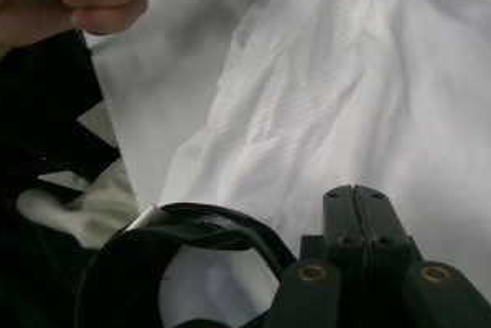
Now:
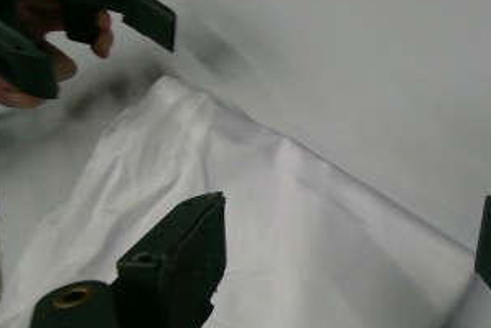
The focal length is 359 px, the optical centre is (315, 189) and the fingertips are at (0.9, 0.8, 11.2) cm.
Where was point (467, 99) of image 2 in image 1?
out of view
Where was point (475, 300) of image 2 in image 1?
out of view
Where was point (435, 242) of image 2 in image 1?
out of view
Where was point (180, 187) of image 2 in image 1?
[368, 83]
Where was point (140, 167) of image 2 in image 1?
[311, 66]
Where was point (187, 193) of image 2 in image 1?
[379, 89]
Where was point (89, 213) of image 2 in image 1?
[243, 131]
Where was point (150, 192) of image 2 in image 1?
[329, 99]
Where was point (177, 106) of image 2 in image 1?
out of view
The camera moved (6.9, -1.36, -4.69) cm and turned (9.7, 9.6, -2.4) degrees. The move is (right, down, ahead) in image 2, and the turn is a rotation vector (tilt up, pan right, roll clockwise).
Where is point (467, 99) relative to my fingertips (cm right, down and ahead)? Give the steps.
In image 1: out of view, so can't triangulate
Depth by eye ≈ 17.8 cm
Right of the camera = (x - centre x) * depth / focal length = (467 - 315) * 17.8 / 359 = 7.5 cm
Down from the camera = (y - centre y) * depth / focal length = (99 - 189) * 17.8 / 359 = -4.5 cm
Offset = (right, down, depth) - fingertips = (7.5, -4.5, 17.8) - (0.9, 0.8, 11.2) = (6.6, -5.3, 6.6) cm
Between the fingers? no
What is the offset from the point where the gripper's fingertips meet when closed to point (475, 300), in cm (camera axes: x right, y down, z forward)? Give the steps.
In image 1: out of view, so can't triangulate
Depth by eye ≈ 13.5 cm
Right of the camera = (x - centre x) * depth / focal length = (475 - 315) * 13.5 / 359 = 6.0 cm
Down from the camera = (y - centre y) * depth / focal length = (300 - 189) * 13.5 / 359 = 4.2 cm
Offset = (right, down, depth) - fingertips = (6.0, 4.2, 13.5) - (0.9, 0.8, 11.2) = (5.1, 3.4, 2.3) cm
Between the fingers? no
